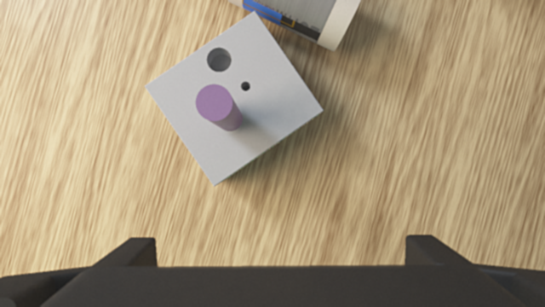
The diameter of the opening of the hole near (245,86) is 0.3 inches.
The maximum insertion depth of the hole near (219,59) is 0.6 inches.
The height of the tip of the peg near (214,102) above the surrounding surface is 2.7 inches.
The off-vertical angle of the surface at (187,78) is 90°.
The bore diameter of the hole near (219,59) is 0.7 inches.
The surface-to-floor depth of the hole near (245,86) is 0.5 inches.
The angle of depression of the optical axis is 89°.
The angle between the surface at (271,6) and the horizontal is 62°.
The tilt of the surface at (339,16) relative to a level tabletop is 31°.
